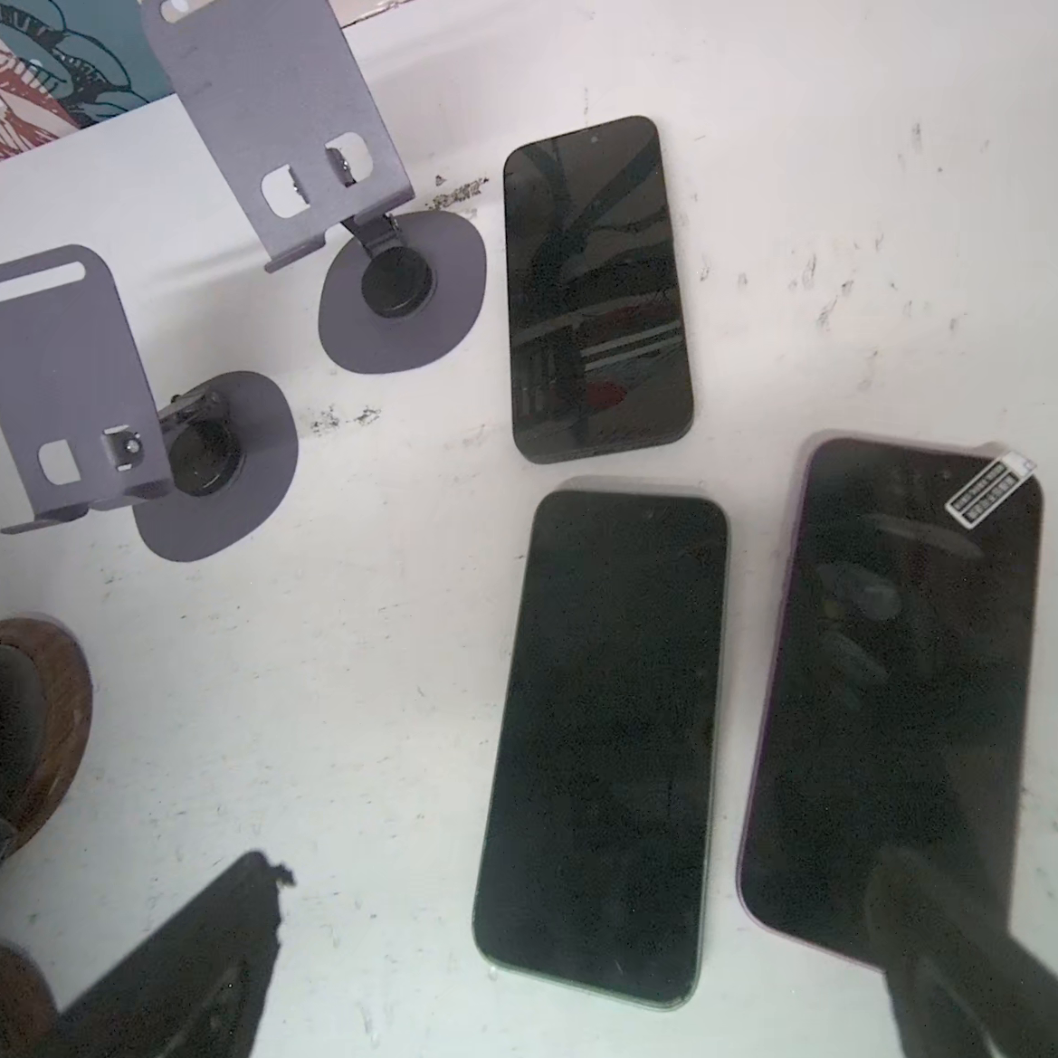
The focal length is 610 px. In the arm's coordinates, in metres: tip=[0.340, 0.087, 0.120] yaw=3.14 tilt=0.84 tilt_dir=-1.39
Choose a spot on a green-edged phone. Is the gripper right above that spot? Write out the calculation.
Green-edged phone: at (609, 743)
Spot straight below the gripper: (643, 828)
Error right in the image ~ -0.010 m
Error up in the image ~ 0.024 m
Image right, in the arm's axes = (cos(yaw), sin(yaw)) = (cos(3.14), sin(3.14)) = (-1.000, 0.002)
Image up, in the arm's axes = (-sin(yaw), cos(yaw)) = (-0.002, -1.000)
Move = error right * image right + error up * image up = -0.010 * (-1.000, 0.002) + 0.024 * (-0.002, -1.000) = (0.010, -0.024) m
Target = tip + move = (0.340, 0.087) + (0.010, -0.024) = (0.350, 0.063) m
Length of the move = sqrt(0.010**2 + (-0.024)**2) = 0.026 m
Lined up (within 0.02 m)? 0.026 >= 0.02, so no
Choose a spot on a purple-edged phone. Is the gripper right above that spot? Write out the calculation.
Purple-edged phone: at (901, 679)
Spot straight below the gripper: (643, 828)
Error right in the image ~ 0.081 m
Error up in the image ~ 0.040 m
Image right, in the arm's axes = (cos(yaw), sin(yaw)) = (cos(3.14), sin(3.14)) = (-1.000, 0.002)
Image up, in the arm's axes = (-sin(yaw), cos(yaw)) = (-0.002, -1.000)
Move = error right * image right + error up * image up = 0.081 * (-1.000, 0.002) + 0.040 * (-0.002, -1.000) = (-0.081, -0.040) m
Target = tip + move = (0.340, 0.087) + (-0.081, -0.040) = (0.259, 0.047) m
Length of the move = sqrt((-0.081)**2 + (-0.040)**2) = 0.090 m
Lined up (within 0.02 m)? 0.090 >= 0.02, so no
